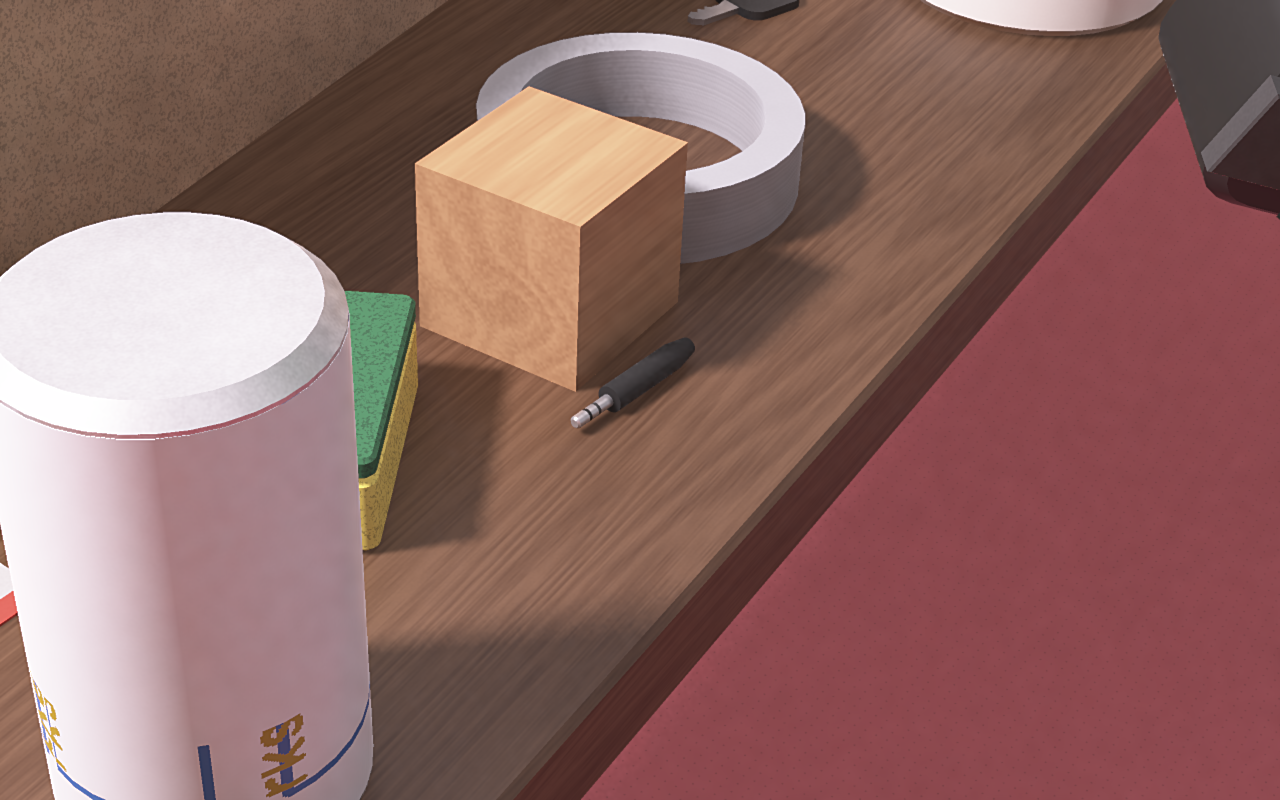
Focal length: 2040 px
Operator: Please determine how far apart the plug at pixel (637, 380) and the can at pixel (186, 512) are.
Robot: 208mm
Operator: How much greater is the camera distance to point (100, 186) than to the can at pixel (186, 512)?
Robot: 233mm
Operator: Need the farther of the plug at pixel (637, 380) and point (374, 714) from the camera.
Robot: the plug at pixel (637, 380)
Operator: Please tell me the depth of the cube at pixel (550, 235) as seen from the camera.
Robot: 520mm
